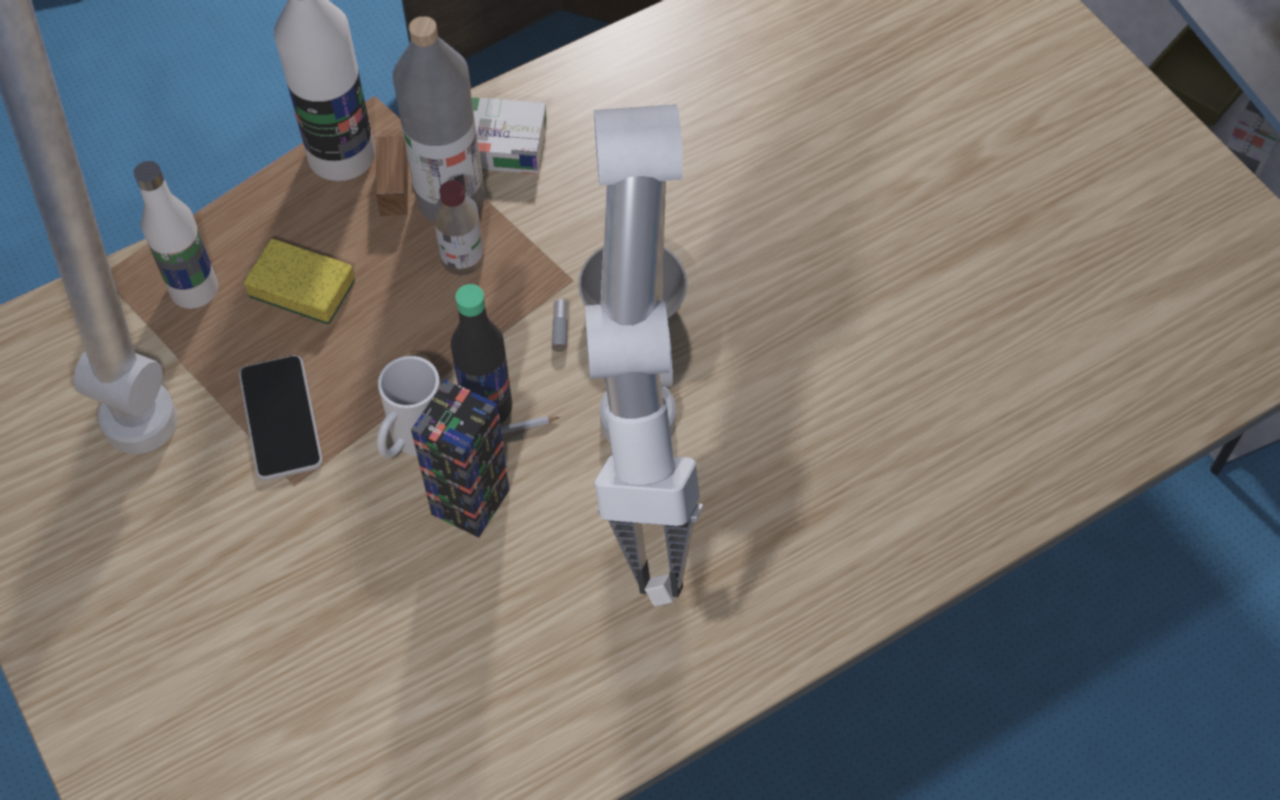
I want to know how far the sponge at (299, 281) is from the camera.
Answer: 2.10m
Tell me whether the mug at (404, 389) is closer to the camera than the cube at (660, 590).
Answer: No
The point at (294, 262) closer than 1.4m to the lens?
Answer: No
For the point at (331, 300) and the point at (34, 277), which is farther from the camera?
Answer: The point at (34, 277)
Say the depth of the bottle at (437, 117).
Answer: 2.00m
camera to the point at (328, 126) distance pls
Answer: 2.13m
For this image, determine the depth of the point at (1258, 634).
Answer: 2.71m
